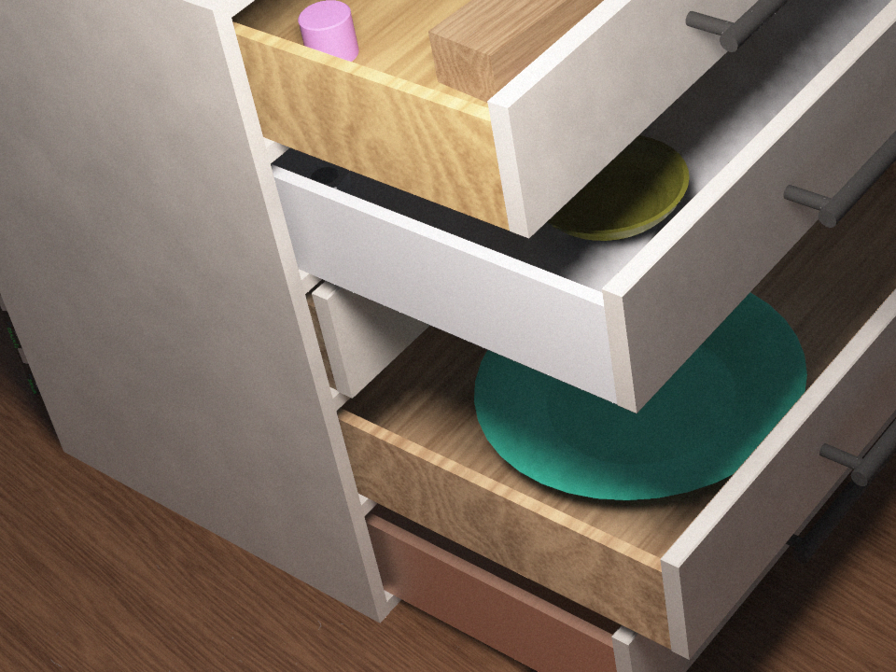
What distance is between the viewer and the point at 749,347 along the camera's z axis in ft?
4.190

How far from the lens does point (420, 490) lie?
3.929ft

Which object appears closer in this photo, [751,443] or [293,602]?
[751,443]

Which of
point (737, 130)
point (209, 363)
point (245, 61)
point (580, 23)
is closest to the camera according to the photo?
point (580, 23)

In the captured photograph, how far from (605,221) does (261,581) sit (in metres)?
0.400

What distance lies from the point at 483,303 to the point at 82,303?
0.376 meters

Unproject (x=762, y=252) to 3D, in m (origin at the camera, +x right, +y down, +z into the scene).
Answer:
(0.167, -0.044, 1.048)

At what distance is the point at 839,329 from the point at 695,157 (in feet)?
0.690

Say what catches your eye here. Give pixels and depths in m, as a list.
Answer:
- cylinder (329, 29): 1.084 m

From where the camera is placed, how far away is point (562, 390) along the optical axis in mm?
1284

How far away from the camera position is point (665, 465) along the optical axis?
1.217 m

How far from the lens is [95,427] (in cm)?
141.4

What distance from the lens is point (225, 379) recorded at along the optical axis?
123.4 cm

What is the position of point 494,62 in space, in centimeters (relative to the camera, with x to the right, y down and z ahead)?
(2.4, -14.3, 103.2)

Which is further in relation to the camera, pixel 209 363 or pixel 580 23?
pixel 209 363

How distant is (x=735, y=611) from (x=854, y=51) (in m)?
0.390

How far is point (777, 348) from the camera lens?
4.150 ft

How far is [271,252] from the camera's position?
110.2cm
